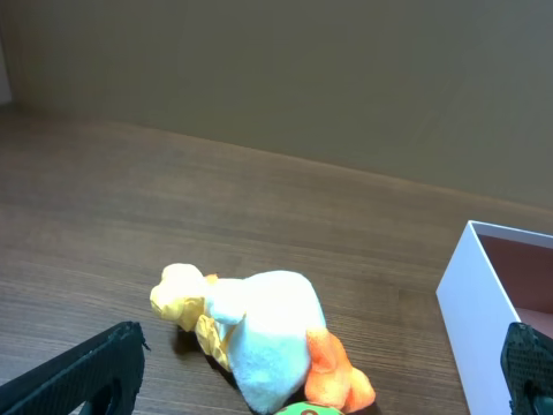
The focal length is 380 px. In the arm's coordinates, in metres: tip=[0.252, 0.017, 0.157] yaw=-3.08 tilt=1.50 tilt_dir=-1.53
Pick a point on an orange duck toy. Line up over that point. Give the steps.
Orange duck toy: pixel (339, 390)
Spot straight below the gripper: below the picture
Offset right in the picture: about 0.037 m
Offset up in the picture: about 0.085 m
Picture right, in the arm's axes = (cos(yaw), sin(yaw)) = (cos(-3.08), sin(-3.08)) = (-0.998, -0.062)
Picture up, in the arm's axes = (-sin(yaw), cos(yaw)) = (0.062, -0.998)
Move = offset right * picture right + offset up * picture up = 0.037 * (-0.998, -0.062) + 0.085 * (0.062, -0.998) = (-0.032, -0.087) m
Target = tip + move = (0.252, 0.017) + (-0.032, -0.087) = (0.220, -0.070) m
Length of the move = sqrt((-0.032)^2 + (-0.087)^2) = 0.093 m
Already lined up (within 0.02 m)? 0.093 >= 0.02, so no
